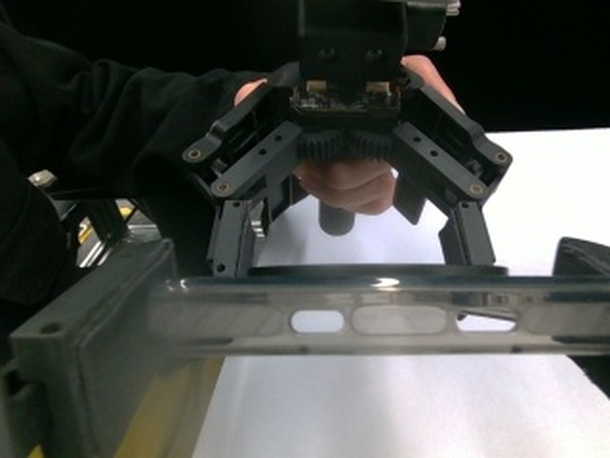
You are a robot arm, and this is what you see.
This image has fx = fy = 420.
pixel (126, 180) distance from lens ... 42.3 centimeters.
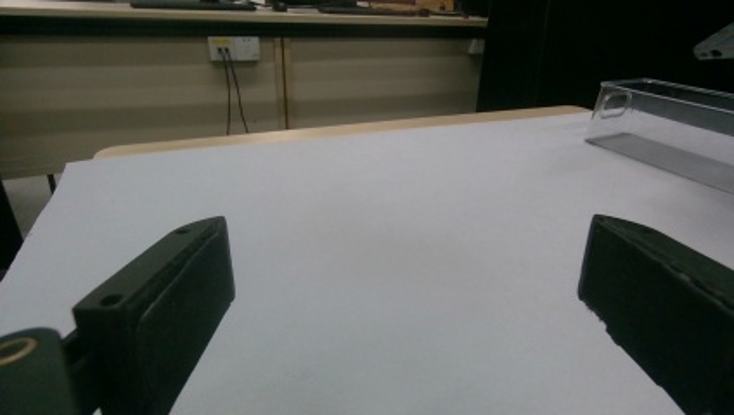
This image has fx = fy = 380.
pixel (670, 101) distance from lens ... 38.5 centimeters.
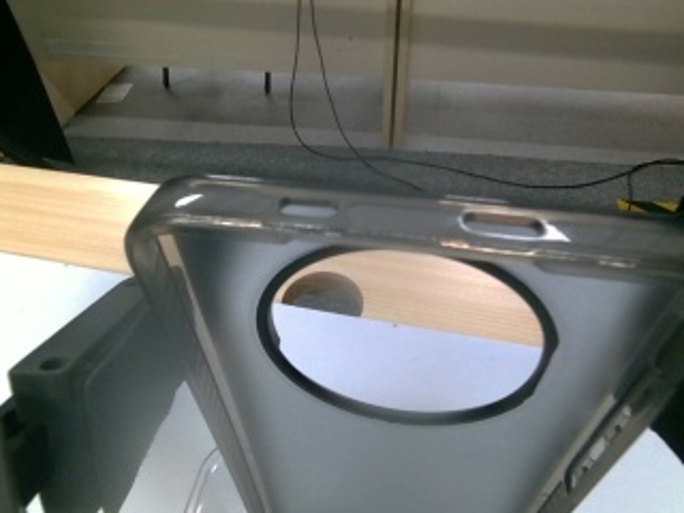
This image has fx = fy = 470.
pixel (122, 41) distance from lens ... 135.3 centimeters.
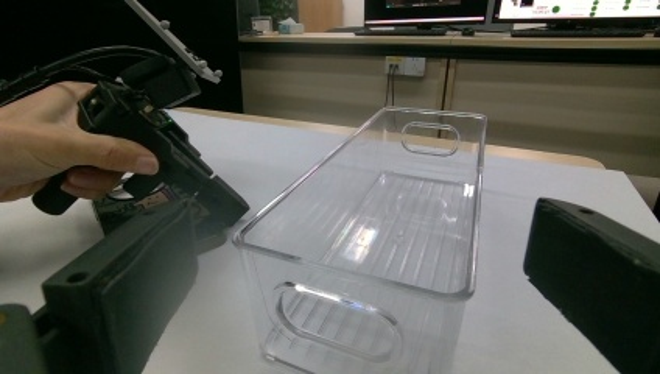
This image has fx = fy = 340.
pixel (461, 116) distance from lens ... 31.8 centimeters.
